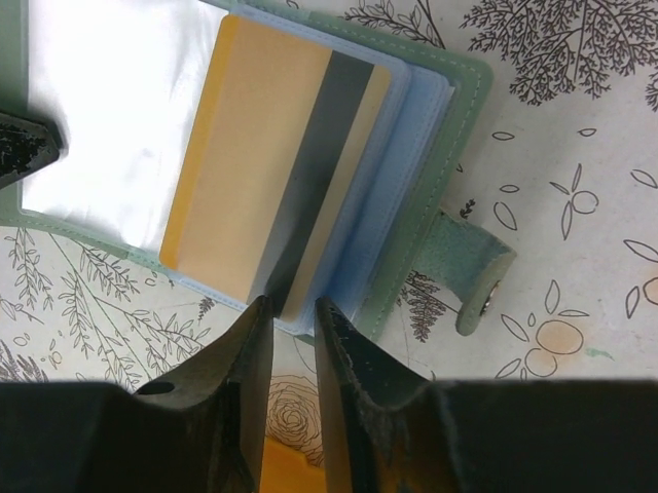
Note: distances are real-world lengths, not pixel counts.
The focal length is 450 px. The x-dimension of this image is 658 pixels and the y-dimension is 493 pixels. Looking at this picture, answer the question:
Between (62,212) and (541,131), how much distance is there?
0.170m

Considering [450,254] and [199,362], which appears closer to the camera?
[199,362]

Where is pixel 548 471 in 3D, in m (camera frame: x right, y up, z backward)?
(0.015, -0.015, -0.031)

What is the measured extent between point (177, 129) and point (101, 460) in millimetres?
136

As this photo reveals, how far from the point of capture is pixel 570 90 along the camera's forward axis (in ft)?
0.416

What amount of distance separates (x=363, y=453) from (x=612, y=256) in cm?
11.2

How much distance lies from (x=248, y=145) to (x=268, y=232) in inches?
1.11

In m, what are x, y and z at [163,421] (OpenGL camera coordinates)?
(-0.016, -0.017, -0.042)

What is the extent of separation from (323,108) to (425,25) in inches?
1.53

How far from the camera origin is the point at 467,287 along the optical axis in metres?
0.142

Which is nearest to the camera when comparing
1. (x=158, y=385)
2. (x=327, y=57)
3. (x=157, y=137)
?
(x=158, y=385)

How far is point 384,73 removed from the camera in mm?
124

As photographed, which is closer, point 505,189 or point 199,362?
point 199,362

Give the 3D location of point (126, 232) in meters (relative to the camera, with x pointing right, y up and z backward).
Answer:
(-0.077, 0.005, -0.164)

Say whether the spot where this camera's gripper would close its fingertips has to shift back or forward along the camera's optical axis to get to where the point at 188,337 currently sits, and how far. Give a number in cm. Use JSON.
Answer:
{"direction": "forward", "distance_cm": 3.0}

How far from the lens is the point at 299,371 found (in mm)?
167

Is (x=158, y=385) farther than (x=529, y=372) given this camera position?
No

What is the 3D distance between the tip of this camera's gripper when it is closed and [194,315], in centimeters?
5.0

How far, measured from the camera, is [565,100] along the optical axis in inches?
5.02

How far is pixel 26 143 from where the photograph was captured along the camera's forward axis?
0.465 feet

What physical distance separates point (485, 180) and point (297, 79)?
0.208 feet

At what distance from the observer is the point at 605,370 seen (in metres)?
0.139

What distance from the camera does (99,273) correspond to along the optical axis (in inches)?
7.24

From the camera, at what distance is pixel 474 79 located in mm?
131

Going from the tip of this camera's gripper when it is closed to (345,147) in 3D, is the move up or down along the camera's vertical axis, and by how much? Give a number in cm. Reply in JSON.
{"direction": "up", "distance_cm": 4.9}

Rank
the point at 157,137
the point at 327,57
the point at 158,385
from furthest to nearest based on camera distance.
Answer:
the point at 157,137 → the point at 327,57 → the point at 158,385

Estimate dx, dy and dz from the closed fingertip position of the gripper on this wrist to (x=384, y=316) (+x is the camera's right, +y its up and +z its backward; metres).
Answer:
(0.031, -0.004, -0.003)
